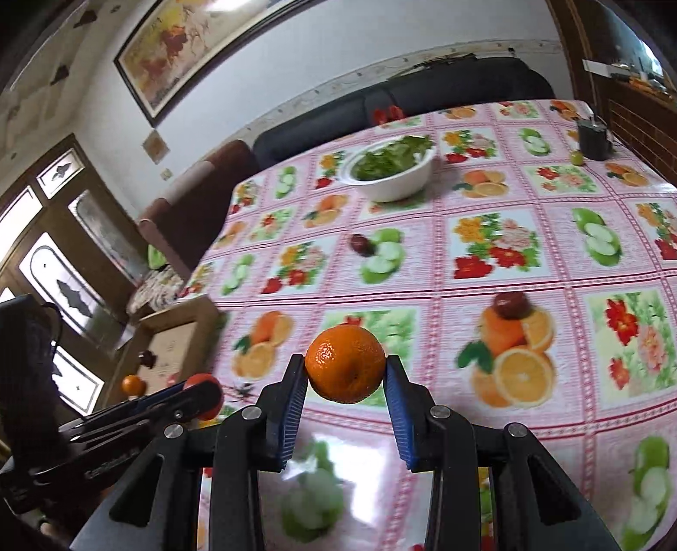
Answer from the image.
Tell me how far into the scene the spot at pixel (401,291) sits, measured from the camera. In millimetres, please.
That's 248mm.
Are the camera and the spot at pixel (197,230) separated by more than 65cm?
yes
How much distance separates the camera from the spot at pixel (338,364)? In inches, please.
That's 4.1in.
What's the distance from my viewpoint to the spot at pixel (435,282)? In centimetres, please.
I'd say 23.6cm.
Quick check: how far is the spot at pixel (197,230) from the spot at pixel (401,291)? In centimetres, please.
Best guess: 145.5cm.
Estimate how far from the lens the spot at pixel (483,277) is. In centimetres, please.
It's roughly 21.4cm from the lens.
